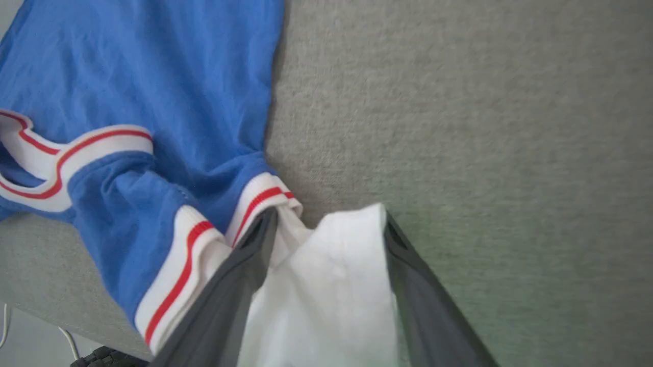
<question>Kindly provide the distance between point (x=486, y=183) and point (x=467, y=289). [cm] Format: JSON</question>
<answer>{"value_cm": 5.3}</answer>
<question>Taking 6cm as the threshold, is point (x=340, y=152) beyond it from the camera? Format: JSON</question>
<answer>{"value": true}</answer>
<question>Depth of point (x=467, y=289) from the viewer? [cm] Format: JSON</question>
<answer>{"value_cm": 11.8}</answer>
<question>Please report the distance between the lens and point (x=452, y=172). [cm] Format: JSON</question>
<answer>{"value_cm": 13.0}</answer>
<question>Estimate the distance from the camera to point (x=450, y=239). [cm] Format: JSON</question>
<answer>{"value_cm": 12.4}</answer>
